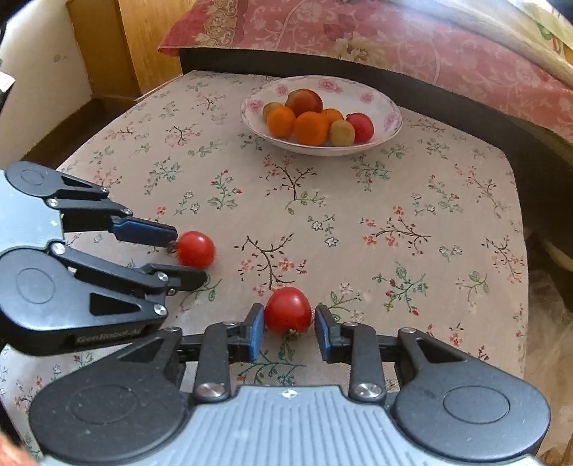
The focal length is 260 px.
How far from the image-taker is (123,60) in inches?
22.37

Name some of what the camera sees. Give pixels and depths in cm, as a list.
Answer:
- white flowered bowl (344, 93): 30.9 cm

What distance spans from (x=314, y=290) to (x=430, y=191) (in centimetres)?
15.6

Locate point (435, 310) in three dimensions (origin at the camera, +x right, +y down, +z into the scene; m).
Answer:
(0.106, 0.045, 0.168)

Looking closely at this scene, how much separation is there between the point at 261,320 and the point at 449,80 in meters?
0.365

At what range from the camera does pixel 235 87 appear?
1.193 ft

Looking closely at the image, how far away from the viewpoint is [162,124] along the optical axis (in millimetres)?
313

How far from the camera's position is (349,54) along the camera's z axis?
29.9cm

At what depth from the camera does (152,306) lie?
0.112 metres

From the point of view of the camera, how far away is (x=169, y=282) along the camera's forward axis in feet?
0.480

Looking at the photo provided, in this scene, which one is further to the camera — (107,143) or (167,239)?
(107,143)

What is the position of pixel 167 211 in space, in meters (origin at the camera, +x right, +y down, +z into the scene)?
(-0.111, -0.034, 0.226)

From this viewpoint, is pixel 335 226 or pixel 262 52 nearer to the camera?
pixel 335 226

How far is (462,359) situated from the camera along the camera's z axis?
6.3 cm

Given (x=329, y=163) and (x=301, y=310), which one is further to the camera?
(x=329, y=163)

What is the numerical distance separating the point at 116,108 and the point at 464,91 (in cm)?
109.3

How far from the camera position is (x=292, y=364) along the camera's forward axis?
0.156 metres

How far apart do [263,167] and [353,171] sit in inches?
3.47
